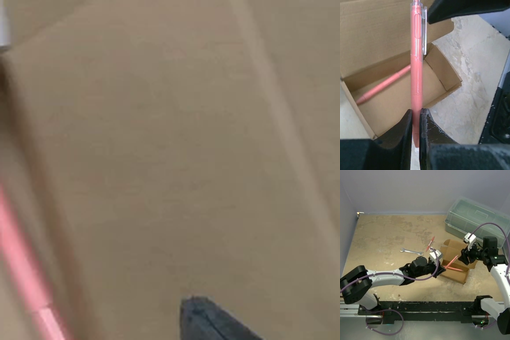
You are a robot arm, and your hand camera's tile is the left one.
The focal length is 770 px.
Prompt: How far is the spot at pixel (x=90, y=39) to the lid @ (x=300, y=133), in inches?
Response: 3.1 inches.

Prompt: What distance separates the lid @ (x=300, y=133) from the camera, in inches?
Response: 8.5 inches.

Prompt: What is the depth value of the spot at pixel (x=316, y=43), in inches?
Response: 8.3 inches.

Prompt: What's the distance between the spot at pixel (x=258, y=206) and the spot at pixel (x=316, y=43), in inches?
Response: 1.9 inches.

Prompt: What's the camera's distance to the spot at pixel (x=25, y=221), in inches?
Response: 12.3 inches.

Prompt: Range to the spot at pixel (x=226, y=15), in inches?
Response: 8.9 inches.

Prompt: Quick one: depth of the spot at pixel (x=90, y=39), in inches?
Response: 9.9 inches.

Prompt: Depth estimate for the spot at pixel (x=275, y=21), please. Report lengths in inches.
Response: 8.5 inches.

